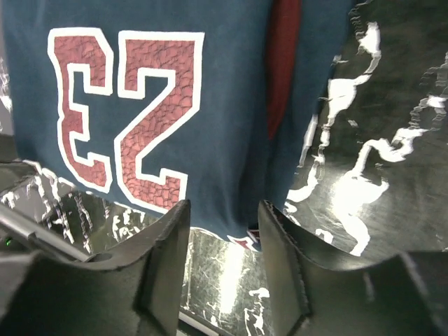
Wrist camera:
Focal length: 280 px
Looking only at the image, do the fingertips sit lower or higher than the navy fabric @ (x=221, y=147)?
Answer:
lower
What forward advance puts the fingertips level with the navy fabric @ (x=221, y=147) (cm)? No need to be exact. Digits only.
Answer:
3
